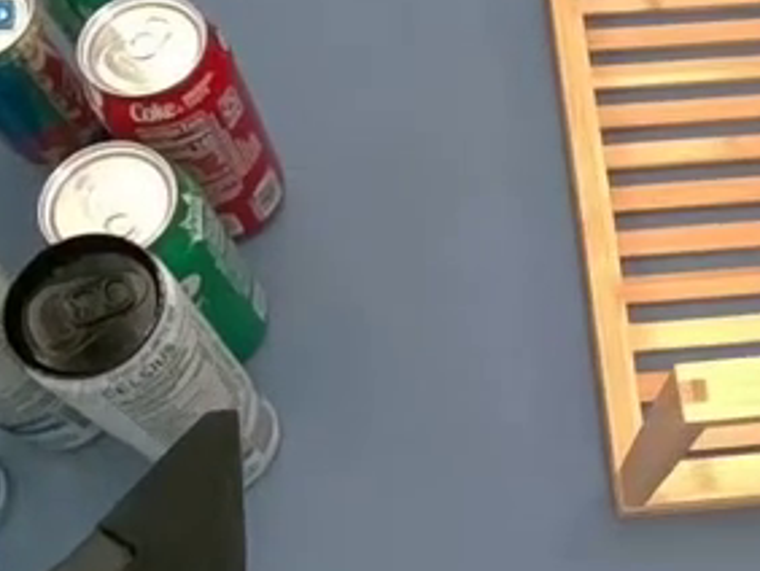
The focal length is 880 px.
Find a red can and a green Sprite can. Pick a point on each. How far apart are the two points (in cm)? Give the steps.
Red can: pixel (157, 63), depth ≈ 36.3 cm
Green Sprite can: pixel (114, 192), depth ≈ 34.2 cm
Difference in the image plane ≈ 5.8 cm
Depth difference = 36.3 − 34.2 = 2.1 cm
Distance = √(difference in the image plane² + depth difference²) = √(5.8² + 2.1²) = 6.2 cm
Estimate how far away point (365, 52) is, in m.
0.515
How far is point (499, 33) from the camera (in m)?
0.520
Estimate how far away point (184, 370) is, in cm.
31.5
